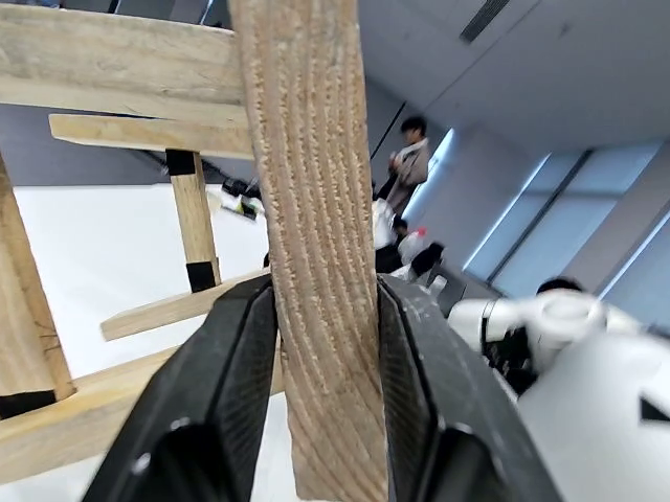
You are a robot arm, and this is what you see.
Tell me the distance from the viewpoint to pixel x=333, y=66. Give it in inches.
3.1

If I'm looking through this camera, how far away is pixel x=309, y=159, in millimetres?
81

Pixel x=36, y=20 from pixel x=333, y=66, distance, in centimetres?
8.9

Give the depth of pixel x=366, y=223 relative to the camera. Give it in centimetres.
8.8

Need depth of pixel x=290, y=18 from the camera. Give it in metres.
0.074

